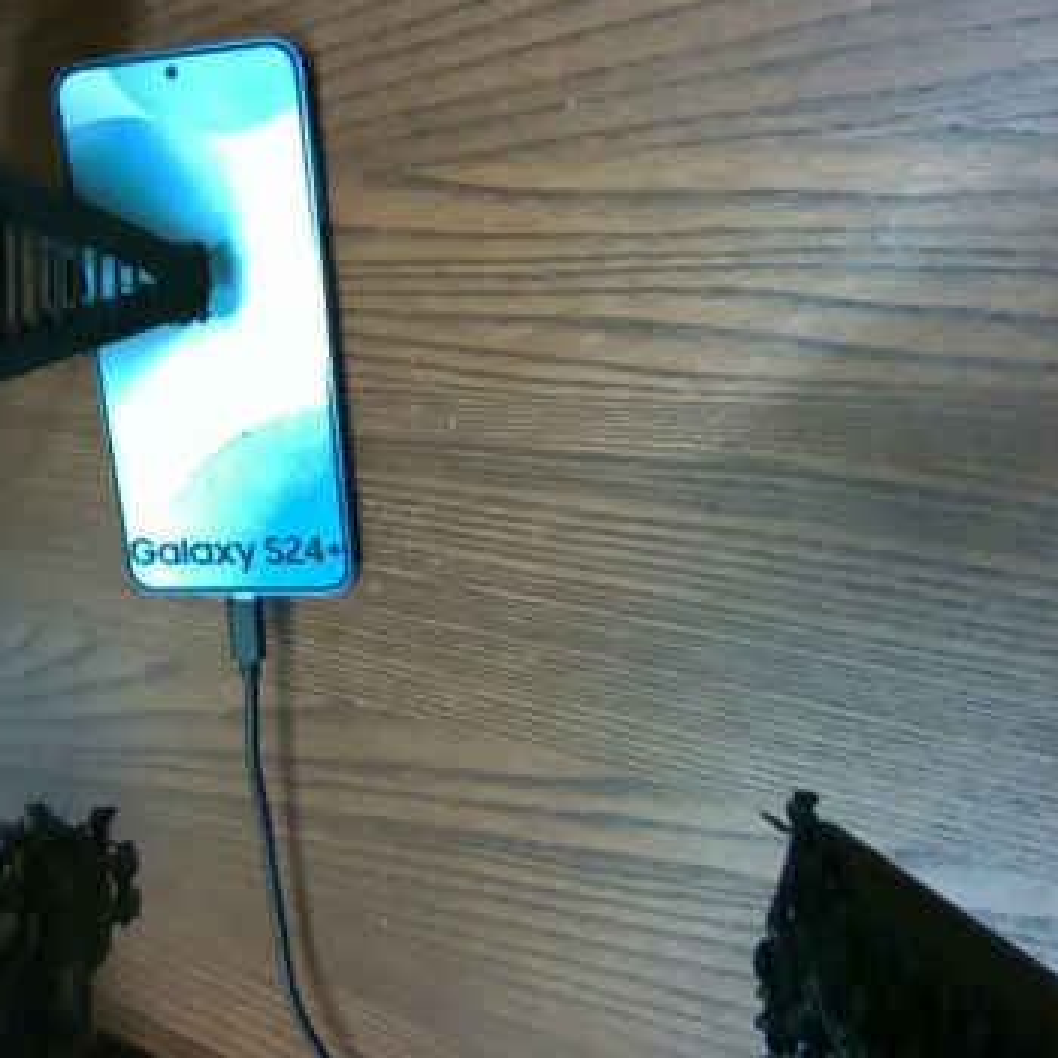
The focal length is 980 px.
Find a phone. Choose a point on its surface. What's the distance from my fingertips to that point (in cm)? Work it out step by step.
Where the fingertips would meet: at (449, 869), depth ≈ 9.5 cm
Phone: at (179, 119), depth ≈ 27.8 cm
Ahead = object depth - fingertip depth = 27.8 - 9.5 = 18.3 cm
Right of the fingertips ≈ -7.7 cm
Down from the fingertips ≈ -14.6 cm
Distance = √(ahead² + right² + down²) = √(18.3² + (-7.7)² + (-14.6)²) = 24.6 cm
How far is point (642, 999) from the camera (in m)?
0.29
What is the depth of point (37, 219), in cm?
24.2
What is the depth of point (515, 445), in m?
0.27
